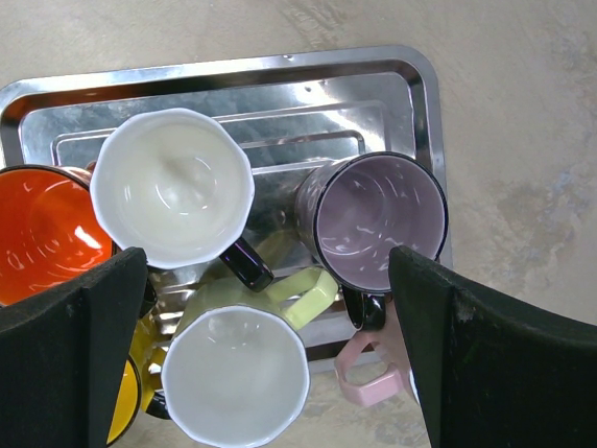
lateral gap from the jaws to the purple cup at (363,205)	right: 0.078 m
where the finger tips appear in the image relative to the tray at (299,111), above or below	below
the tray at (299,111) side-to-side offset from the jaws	right: 0.025 m
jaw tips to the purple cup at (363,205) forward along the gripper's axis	0.133 m
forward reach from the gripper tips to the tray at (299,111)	0.189 m
